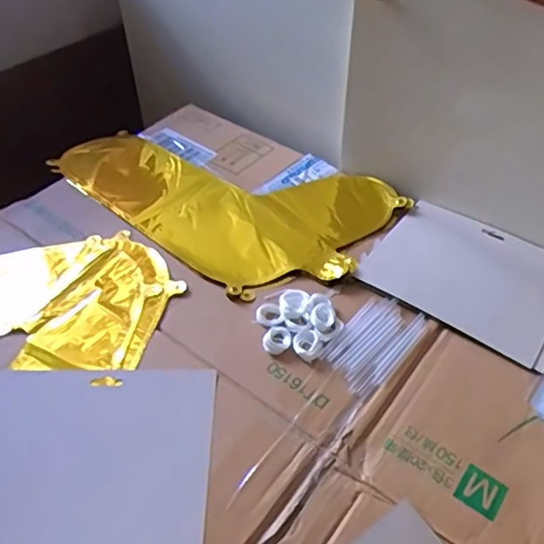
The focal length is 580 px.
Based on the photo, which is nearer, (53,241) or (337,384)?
(337,384)

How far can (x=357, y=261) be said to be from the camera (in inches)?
24.51

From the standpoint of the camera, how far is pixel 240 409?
506 mm

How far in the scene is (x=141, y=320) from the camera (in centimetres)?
56.5

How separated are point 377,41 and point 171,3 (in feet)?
2.167

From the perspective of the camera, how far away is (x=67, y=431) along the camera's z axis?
51.4 cm

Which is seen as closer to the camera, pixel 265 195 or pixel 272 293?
pixel 272 293

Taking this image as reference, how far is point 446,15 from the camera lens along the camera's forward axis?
1.988 feet

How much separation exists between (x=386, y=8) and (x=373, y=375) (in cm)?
38.1

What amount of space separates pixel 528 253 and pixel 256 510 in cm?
40.3

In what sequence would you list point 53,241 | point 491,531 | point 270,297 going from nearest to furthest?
point 491,531, point 270,297, point 53,241

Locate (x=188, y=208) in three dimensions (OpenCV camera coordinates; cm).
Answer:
(-9.9, -7.5, 68.0)

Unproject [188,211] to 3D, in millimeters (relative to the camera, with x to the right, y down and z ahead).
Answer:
(-99, -71, 680)

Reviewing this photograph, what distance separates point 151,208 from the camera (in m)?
0.695

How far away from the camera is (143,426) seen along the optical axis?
519mm

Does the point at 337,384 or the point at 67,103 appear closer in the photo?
the point at 337,384

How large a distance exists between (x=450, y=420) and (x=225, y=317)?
22.8cm

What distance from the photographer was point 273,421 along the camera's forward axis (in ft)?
1.626

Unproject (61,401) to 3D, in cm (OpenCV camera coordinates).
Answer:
(-18.6, 11.5, 51.7)

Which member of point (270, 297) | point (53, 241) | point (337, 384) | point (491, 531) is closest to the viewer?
point (491, 531)

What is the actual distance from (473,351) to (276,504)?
0.235m

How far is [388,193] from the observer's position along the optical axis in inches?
27.42

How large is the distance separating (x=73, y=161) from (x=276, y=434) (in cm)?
47.6
